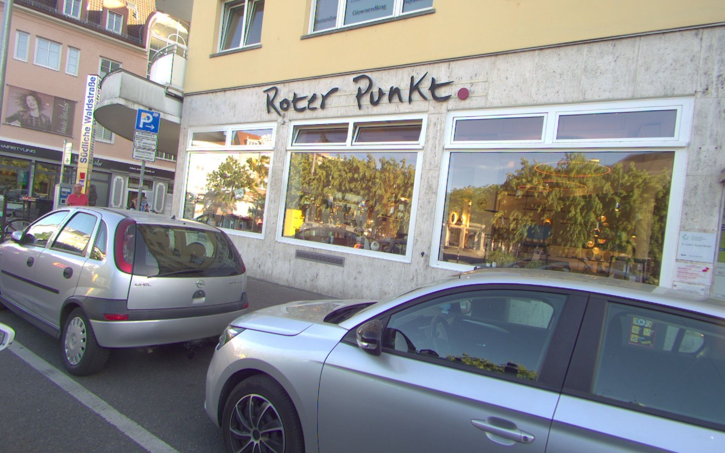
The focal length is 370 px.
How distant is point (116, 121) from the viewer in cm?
1096

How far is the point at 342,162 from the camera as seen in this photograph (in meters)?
15.3

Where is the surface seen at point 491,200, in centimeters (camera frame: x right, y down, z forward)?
(384, -104, 1121)

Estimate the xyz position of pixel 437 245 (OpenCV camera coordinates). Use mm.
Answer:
(1253, 149, 6418)

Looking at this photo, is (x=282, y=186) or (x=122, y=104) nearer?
(x=282, y=186)

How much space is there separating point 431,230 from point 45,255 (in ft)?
16.8

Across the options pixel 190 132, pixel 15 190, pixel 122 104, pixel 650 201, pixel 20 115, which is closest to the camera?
pixel 650 201

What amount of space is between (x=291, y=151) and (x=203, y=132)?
3166mm

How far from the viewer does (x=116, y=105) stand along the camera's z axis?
9041 mm

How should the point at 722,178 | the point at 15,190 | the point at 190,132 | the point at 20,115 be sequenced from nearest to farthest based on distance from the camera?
the point at 722,178 → the point at 190,132 → the point at 20,115 → the point at 15,190

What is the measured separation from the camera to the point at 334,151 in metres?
7.58

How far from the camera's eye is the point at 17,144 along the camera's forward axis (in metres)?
20.9

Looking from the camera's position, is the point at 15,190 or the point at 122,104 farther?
the point at 15,190

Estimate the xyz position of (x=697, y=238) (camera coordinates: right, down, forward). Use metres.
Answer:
(4.17, 0.02, 4.66)

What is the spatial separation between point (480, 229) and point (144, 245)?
31.9 ft

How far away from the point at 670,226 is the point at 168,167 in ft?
90.1

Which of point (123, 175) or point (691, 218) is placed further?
point (123, 175)

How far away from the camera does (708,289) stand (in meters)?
4.58

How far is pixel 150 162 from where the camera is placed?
24.8 feet

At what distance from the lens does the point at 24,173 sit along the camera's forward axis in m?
25.8

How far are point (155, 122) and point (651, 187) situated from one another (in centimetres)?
1053

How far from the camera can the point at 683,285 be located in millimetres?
4701

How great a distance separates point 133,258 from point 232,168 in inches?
339
